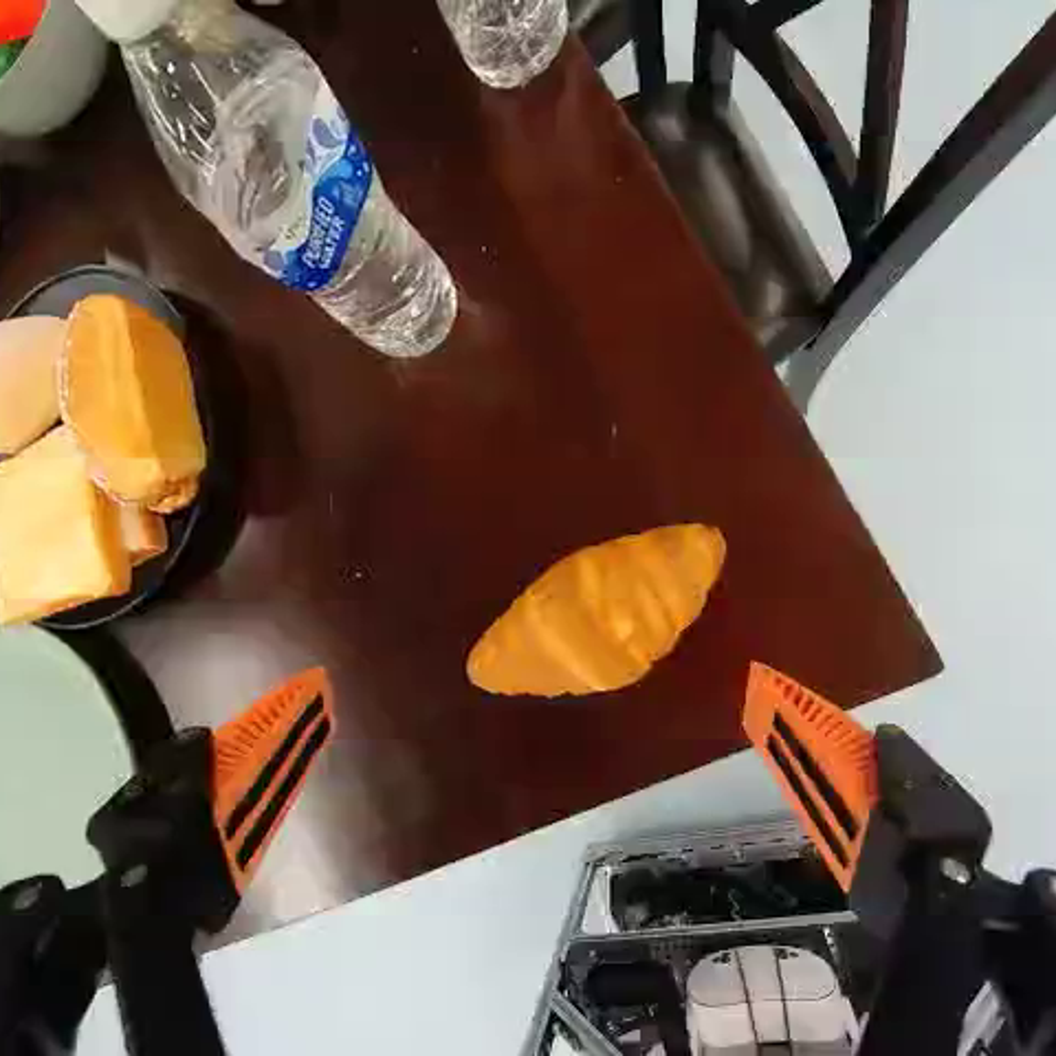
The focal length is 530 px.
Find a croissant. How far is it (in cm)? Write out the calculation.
Position in the image: (599, 614)
Edges: (524, 694), (695, 523)
Size in the image = √((695 - 524)² + (694 - 523)²) = 242 px
Physical size ≈ 12.1 cm
Distance = focal length × physical size / size in the image = 530 × 12.1 / 242 = 26.5 cm
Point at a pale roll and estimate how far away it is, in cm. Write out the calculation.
Position in the image: (7, 381)
Edges: (5, 322), (5, 454)
Size in the image = 454 - 322 = 132 px
Physical size ≈ 9.1 cm
Distance = focal length × physical size / size in the image = 530 × 9.1 / 132 = 36.5 cm
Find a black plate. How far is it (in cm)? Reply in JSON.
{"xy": [91, 610], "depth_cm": 36.7}
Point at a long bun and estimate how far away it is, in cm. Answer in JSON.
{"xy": [133, 397], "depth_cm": 31.1}
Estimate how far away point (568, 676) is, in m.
0.253
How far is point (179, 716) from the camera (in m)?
0.365
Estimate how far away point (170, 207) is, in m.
0.377
